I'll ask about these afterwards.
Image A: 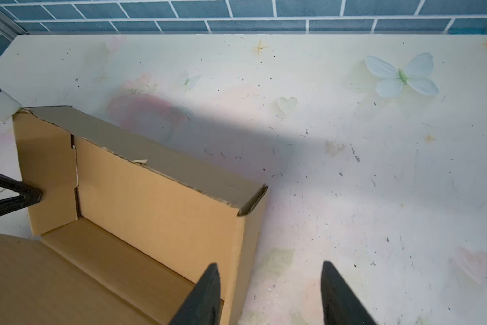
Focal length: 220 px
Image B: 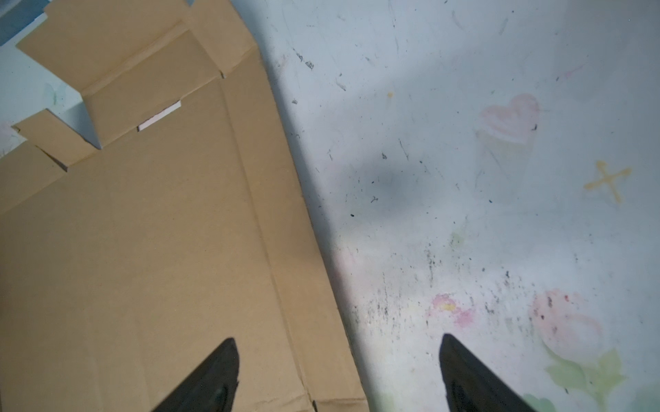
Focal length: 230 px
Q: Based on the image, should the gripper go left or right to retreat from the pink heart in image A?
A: left
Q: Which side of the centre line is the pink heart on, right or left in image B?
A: right
